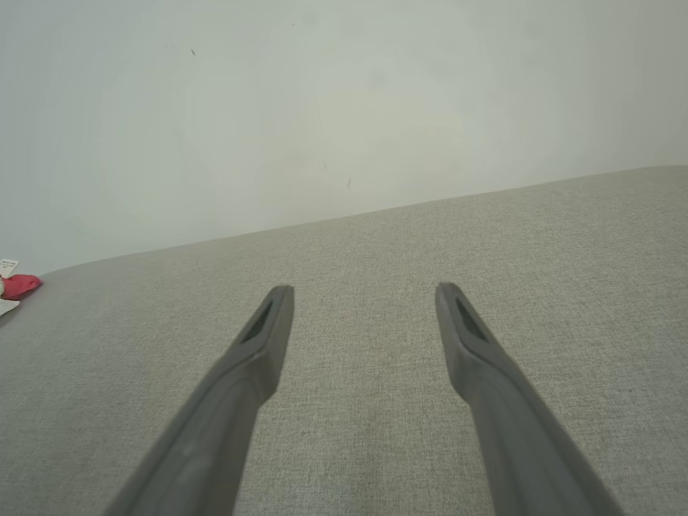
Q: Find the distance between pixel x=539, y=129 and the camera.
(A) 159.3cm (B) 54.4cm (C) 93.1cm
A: B
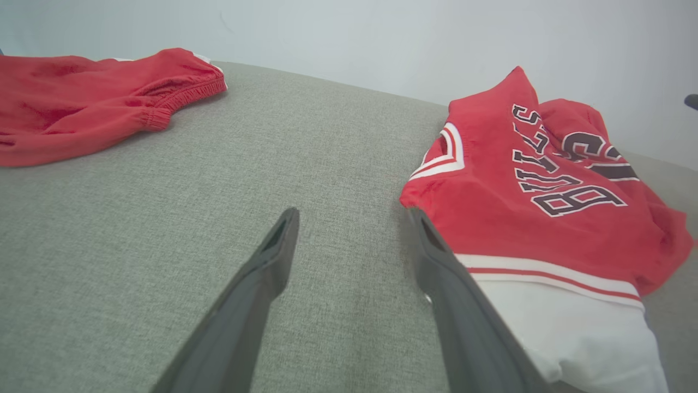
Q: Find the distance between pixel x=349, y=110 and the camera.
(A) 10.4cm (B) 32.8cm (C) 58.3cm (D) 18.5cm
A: B
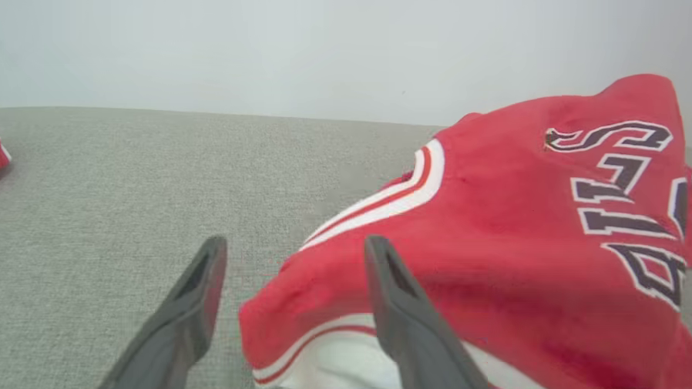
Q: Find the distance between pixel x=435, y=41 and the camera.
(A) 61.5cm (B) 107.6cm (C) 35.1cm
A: A
